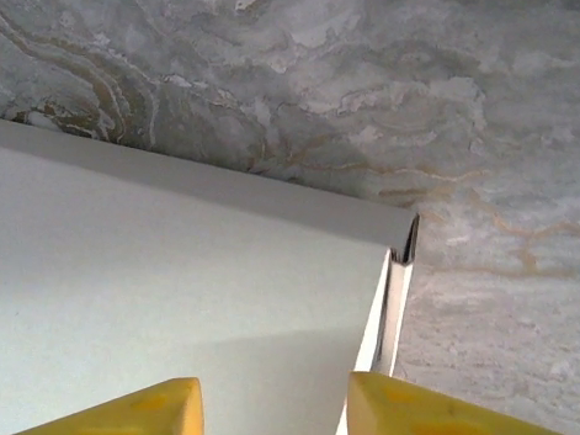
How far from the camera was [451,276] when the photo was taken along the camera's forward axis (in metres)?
0.164

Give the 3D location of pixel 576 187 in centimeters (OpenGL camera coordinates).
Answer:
(8.0, 0.8, -13.6)

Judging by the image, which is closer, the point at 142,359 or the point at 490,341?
the point at 142,359

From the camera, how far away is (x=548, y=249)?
0.485 feet

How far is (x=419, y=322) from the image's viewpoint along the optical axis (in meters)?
0.179

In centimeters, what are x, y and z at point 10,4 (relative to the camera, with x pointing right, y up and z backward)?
(-10.6, 8.0, -17.5)

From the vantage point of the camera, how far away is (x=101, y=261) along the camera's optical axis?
15.3cm

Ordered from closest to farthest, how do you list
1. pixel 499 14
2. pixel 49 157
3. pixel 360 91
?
pixel 499 14 → pixel 360 91 → pixel 49 157

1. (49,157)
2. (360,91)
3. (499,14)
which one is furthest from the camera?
(49,157)

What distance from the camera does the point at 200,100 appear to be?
6.55 inches

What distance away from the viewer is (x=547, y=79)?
126 millimetres

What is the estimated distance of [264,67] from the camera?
152 mm

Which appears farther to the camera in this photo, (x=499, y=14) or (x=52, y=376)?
(x=52, y=376)

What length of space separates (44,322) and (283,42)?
0.385 feet

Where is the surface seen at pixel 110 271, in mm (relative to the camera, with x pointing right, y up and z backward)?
(-58, -17, -151)

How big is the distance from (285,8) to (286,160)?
0.049 meters

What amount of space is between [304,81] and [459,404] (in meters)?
0.104

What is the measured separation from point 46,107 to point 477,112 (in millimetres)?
165

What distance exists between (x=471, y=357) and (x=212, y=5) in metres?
0.151

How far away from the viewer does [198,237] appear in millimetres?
147

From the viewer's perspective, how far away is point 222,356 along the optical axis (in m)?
0.135

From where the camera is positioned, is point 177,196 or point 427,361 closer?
point 177,196
